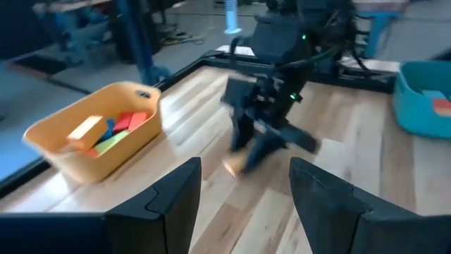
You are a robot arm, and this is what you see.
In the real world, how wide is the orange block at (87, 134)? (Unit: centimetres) About 3.9 cm
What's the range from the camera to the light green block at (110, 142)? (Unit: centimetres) About 40.1 cm
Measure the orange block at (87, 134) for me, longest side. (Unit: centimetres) About 6.9 cm
